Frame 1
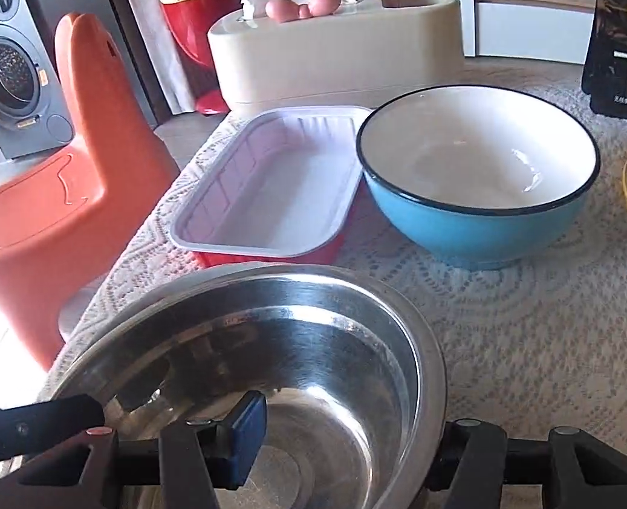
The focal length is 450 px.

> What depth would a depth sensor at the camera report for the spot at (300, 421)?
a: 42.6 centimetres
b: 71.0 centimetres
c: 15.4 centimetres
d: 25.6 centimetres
c: 15.4 centimetres
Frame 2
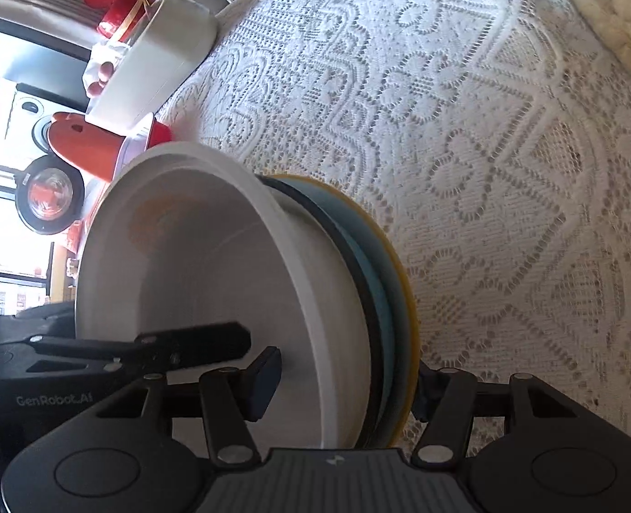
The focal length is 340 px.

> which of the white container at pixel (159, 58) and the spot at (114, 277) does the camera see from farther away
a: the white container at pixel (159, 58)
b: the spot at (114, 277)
a: the white container at pixel (159, 58)
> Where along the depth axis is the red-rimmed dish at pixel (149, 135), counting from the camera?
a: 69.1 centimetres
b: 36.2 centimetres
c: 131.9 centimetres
b: 36.2 centimetres
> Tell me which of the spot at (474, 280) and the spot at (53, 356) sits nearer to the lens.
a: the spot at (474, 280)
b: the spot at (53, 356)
b: the spot at (53, 356)
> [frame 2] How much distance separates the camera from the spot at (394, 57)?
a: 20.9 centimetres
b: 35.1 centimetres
a: 20.9 centimetres
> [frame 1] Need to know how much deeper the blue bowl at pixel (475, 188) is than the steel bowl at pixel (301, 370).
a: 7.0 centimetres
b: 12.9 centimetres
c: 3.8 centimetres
b: 12.9 centimetres
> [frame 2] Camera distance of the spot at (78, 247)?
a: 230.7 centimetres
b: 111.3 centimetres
a: 230.7 centimetres
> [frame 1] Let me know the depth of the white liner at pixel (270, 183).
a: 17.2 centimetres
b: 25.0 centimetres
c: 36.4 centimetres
c: 36.4 centimetres
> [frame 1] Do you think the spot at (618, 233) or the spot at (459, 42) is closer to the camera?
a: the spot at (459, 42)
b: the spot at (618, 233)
b: the spot at (618, 233)
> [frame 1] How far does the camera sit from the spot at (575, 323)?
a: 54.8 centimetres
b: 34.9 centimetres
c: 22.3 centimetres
c: 22.3 centimetres
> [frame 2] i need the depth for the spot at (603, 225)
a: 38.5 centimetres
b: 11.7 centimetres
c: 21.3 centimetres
b: 11.7 centimetres
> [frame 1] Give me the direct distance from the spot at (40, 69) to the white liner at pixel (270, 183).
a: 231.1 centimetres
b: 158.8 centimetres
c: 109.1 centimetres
b: 158.8 centimetres
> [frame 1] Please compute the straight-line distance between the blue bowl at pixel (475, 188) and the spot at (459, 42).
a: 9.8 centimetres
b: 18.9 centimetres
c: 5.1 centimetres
b: 18.9 centimetres
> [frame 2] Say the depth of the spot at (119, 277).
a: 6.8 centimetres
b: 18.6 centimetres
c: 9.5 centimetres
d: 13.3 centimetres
d: 13.3 centimetres
